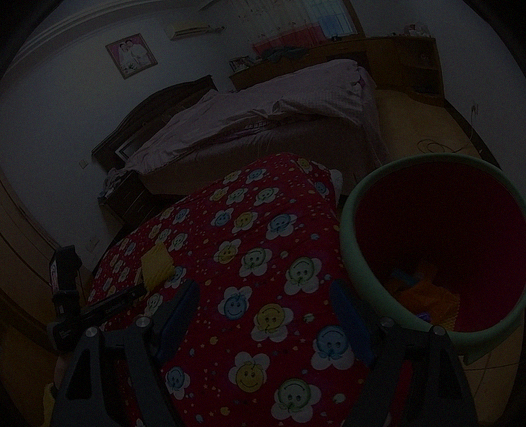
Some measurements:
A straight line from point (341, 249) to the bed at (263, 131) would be 31.0 inches long.
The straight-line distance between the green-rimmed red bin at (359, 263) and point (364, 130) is 25.9 inches.
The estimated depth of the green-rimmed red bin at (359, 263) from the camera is 5.7 inches.
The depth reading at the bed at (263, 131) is 32.2 inches.
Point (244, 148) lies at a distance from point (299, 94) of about 14.1 inches.
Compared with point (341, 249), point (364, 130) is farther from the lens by 16.7 inches.
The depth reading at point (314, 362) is 4.9 inches.
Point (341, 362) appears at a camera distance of 4.6 inches.
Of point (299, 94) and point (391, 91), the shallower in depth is point (299, 94).
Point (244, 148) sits 34.9 inches from the camera.
